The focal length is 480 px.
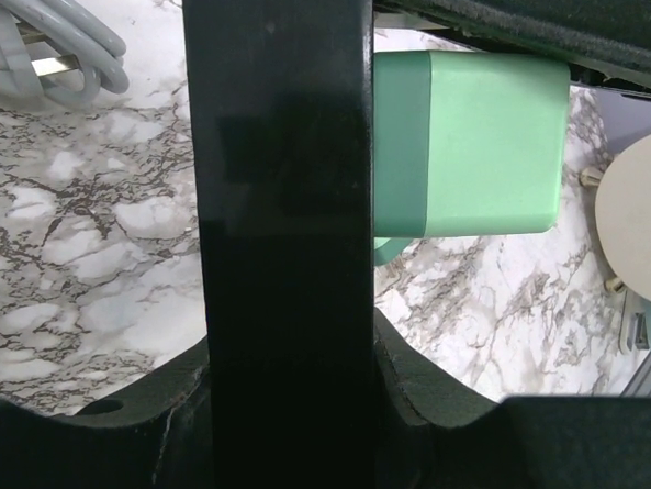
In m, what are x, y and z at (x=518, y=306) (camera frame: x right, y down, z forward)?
(0.200, 0.064, 0.487)

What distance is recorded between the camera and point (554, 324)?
20.95 inches

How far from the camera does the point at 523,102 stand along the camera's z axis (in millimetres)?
103

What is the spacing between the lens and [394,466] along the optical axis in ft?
0.248

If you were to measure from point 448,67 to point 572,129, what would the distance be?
63.1 centimetres

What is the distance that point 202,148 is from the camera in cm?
8.4

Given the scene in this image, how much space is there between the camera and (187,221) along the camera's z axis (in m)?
0.265

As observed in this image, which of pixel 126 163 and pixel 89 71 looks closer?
pixel 89 71

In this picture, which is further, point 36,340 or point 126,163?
point 126,163

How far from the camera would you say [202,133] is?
84 millimetres

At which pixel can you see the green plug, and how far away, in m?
[472, 142], 0.104 m

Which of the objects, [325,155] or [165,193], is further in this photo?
[165,193]

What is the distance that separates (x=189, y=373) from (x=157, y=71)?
0.223m

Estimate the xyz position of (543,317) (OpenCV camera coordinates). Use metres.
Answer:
(0.242, 0.080, 0.519)

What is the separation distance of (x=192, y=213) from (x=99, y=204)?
1.94 inches

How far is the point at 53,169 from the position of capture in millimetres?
225

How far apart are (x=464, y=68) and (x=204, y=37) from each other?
0.054 meters

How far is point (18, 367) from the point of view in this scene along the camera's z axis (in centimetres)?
20.5
